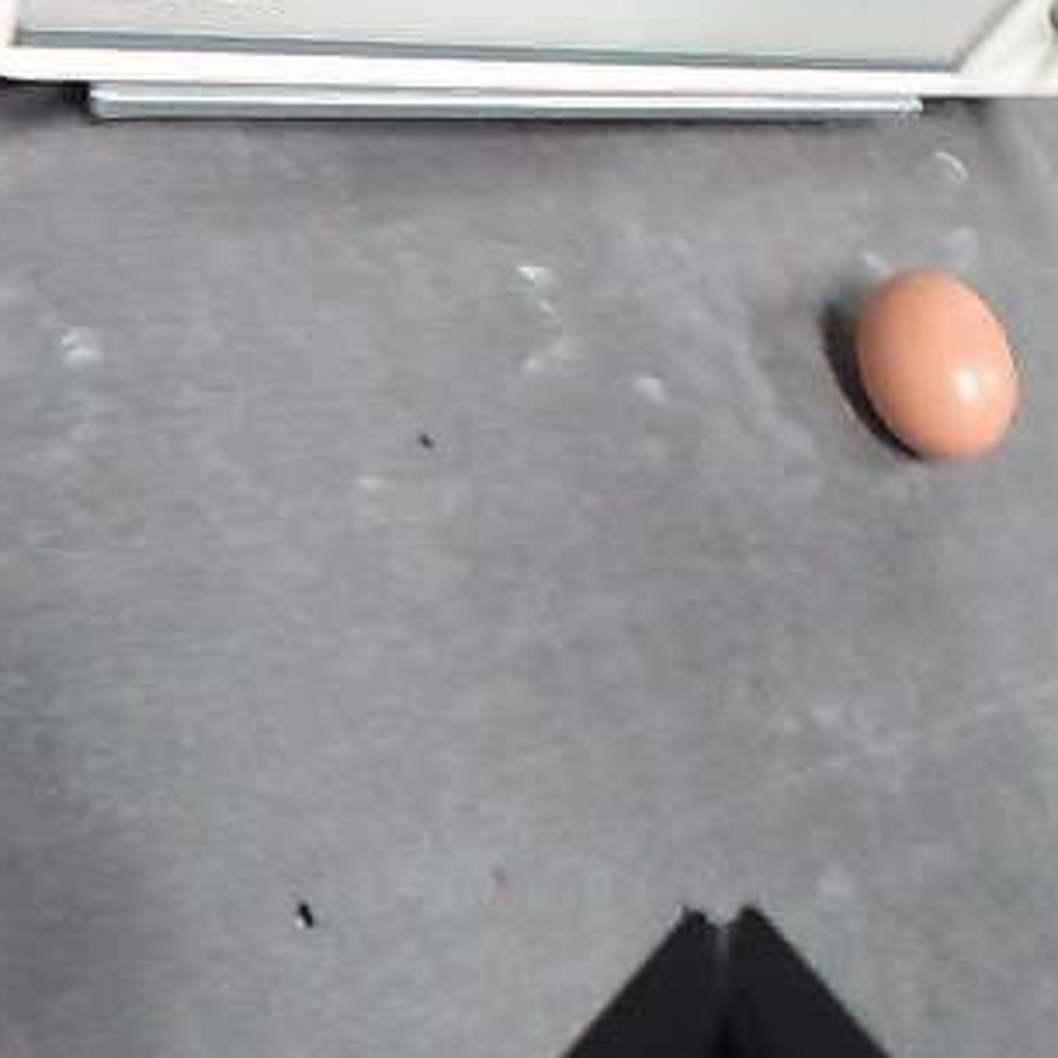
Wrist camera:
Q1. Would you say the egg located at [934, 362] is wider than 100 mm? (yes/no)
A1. No.

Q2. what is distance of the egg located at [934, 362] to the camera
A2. 452 mm.

